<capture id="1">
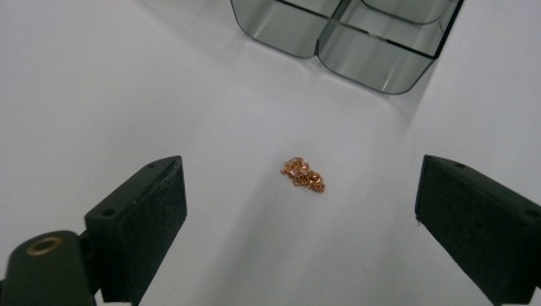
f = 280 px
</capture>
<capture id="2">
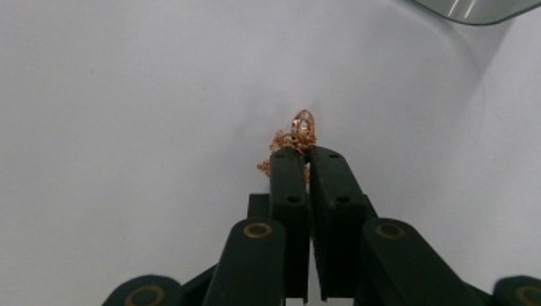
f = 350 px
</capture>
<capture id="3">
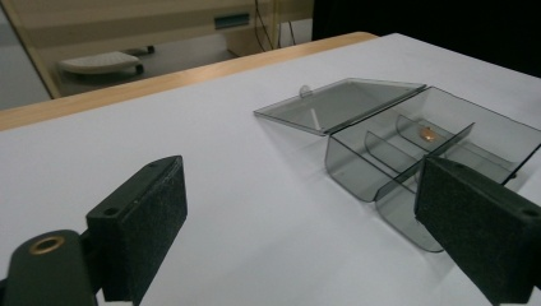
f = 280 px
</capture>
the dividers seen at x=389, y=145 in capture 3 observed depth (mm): 277
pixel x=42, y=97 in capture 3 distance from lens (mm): 1103
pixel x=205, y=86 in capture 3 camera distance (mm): 403
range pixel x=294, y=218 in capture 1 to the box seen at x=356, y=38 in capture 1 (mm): 102
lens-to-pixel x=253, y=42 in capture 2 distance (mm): 117
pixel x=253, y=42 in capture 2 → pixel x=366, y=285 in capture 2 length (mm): 83
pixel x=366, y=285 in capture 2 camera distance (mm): 72
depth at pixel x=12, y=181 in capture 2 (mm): 119
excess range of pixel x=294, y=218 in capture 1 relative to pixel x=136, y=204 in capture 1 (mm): 91
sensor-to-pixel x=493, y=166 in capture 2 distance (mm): 124
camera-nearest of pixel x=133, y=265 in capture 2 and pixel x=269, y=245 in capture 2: pixel x=269, y=245 in capture 2
